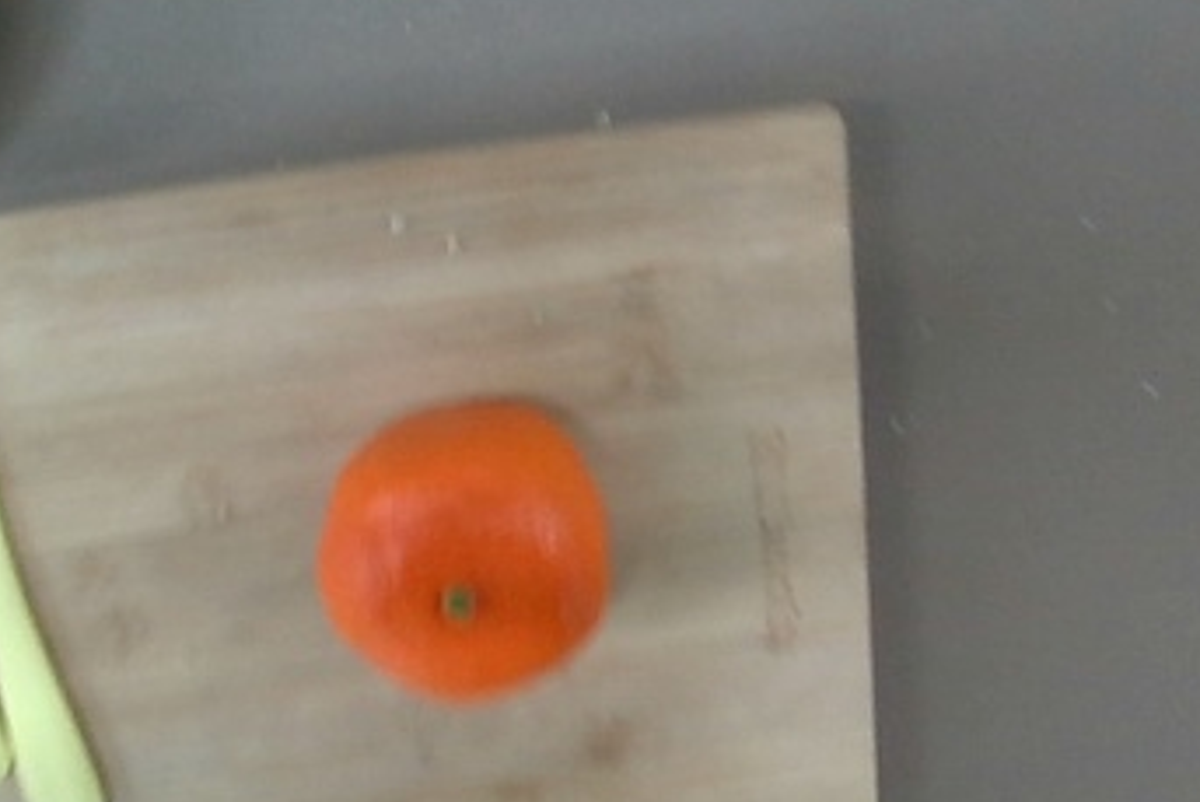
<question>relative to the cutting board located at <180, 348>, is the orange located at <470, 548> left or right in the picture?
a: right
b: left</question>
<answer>a</answer>
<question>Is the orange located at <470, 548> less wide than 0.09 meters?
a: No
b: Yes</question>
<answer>b</answer>
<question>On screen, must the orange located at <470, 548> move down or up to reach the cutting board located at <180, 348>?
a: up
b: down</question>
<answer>a</answer>
